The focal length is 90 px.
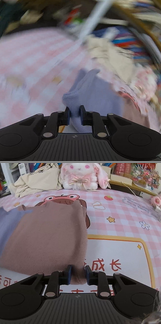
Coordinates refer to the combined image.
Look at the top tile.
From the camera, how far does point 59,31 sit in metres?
0.493

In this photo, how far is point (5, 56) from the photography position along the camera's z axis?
0.640ft

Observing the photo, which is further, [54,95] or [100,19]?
[100,19]

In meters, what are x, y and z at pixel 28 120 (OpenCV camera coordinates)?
(-0.050, 0.038, 0.072)

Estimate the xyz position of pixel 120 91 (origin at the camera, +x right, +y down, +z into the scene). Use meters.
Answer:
(0.176, 0.046, 0.381)

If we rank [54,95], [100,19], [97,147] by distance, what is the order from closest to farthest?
[97,147], [54,95], [100,19]

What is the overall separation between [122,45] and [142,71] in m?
0.195

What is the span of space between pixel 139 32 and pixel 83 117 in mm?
564

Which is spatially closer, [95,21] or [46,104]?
[46,104]

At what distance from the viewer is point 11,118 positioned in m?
0.123

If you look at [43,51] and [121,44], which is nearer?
[43,51]

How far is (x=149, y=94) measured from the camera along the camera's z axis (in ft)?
1.450

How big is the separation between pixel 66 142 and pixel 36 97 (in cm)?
15.5

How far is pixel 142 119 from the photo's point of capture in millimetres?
300

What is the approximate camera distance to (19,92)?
16.4cm

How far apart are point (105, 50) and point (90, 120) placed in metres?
0.432

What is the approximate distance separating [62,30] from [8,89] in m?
0.520

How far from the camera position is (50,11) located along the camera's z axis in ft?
1.233

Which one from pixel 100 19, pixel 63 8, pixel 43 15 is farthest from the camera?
pixel 63 8

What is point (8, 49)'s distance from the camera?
0.711ft

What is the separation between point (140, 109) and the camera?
39.3 cm

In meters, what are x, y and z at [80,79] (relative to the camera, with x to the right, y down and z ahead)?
(0.000, -0.004, 0.292)

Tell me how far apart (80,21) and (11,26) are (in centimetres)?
40.4
